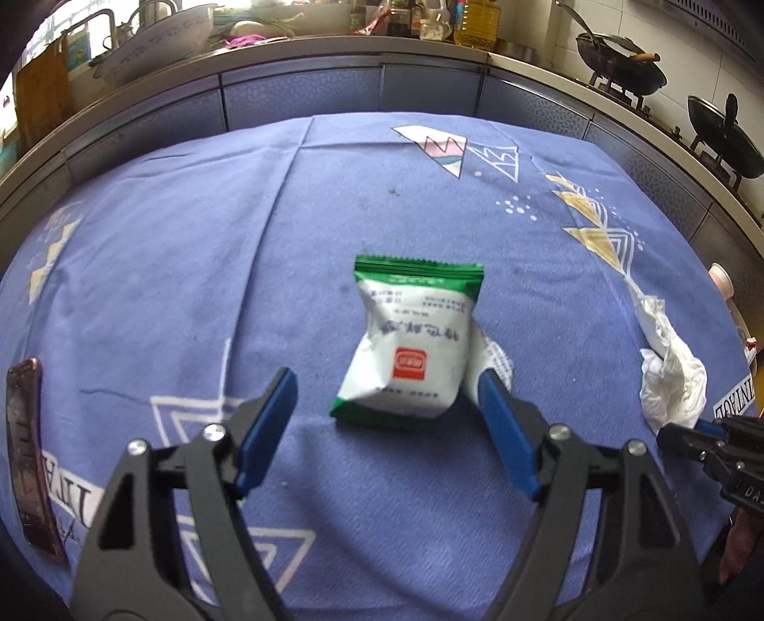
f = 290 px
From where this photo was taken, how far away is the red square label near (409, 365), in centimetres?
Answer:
About 11.0 centimetres.
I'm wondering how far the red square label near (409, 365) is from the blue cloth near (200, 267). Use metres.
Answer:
About 0.152 metres.
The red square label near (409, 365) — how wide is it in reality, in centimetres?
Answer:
About 1.2 centimetres.
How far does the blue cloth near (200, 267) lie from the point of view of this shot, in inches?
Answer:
About 6.6 inches.
